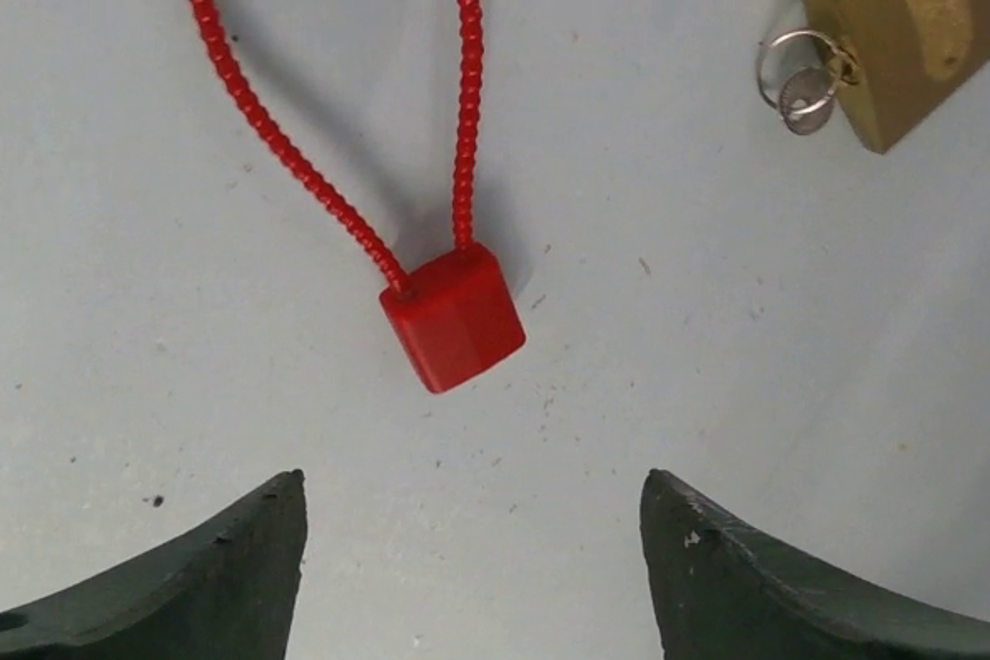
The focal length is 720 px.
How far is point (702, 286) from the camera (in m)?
0.243
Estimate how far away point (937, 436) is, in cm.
34.0
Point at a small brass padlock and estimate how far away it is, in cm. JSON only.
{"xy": [919, 42], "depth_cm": 19.9}
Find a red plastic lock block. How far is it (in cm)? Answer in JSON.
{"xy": [456, 324], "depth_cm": 19.6}
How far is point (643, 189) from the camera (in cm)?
21.5
